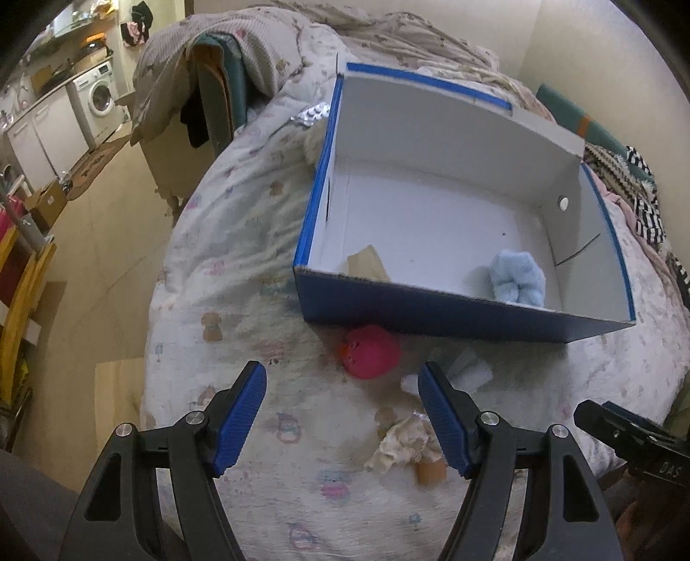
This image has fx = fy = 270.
Input: Checking: how far is the point at [356, 505] from my camera right now in m? Roughly is fine. Answer in a sentence.
Output: The distance between the lens and the point at [356, 505] is 0.16 meters.
Input: Which of the point at [445, 151] and the point at [351, 105] is the camera farther from? Answer in a sentence.
Output: Of the point at [445, 151] and the point at [351, 105], the more remote from the camera is the point at [445, 151].
Input: What is the distance between the camera and the point at [472, 194] in m? Roughly is fine. Answer in a sentence.
Output: From the viewpoint of this photo, the point at [472, 194] is 0.32 meters away.
Input: Which is nearer to us in this shot, the point at [214, 111] or the point at [208, 392]? Answer in a sentence.
Output: Comparing the point at [214, 111] and the point at [208, 392], the smaller distance from the camera belongs to the point at [208, 392].
Input: Estimate the distance from the camera to the point at [520, 260]. (in m) Roughly is fine. Answer in a sentence.
Output: The z-distance from the camera to the point at [520, 260] is 0.22 meters.
Input: If you measured straight from the point at [208, 392] to the point at [214, 111] with a ruler, what would you get in m? Roughly is fine. Answer in a sentence.
Output: The point at [214, 111] lies at a distance from the point at [208, 392] of about 0.53 meters.
